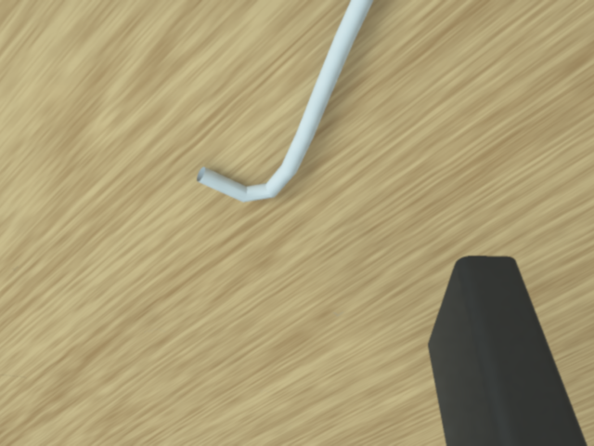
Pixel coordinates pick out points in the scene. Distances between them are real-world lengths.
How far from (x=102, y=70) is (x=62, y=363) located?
129 mm

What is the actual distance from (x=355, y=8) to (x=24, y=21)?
7.2 cm

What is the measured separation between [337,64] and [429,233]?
7.2 centimetres

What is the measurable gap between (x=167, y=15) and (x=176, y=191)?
54mm

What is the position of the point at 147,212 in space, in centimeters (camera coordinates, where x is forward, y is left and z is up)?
(20.1, 4.2, 0.3)

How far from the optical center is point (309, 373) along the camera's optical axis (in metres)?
0.270

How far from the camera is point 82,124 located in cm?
17.7

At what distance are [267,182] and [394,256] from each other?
5.3 cm

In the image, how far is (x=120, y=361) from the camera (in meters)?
0.256

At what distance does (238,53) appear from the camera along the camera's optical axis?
6.50 inches

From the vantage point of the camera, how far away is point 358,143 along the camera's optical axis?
188 millimetres

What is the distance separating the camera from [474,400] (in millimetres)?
93

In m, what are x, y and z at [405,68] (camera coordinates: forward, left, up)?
(0.172, -0.026, 0.037)

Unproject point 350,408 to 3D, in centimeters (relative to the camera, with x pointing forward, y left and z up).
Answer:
(29.2, -2.2, -7.5)

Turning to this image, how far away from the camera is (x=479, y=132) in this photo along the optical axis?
0.618 ft

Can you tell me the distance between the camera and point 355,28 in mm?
158

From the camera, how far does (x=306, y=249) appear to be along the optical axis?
21.8 cm
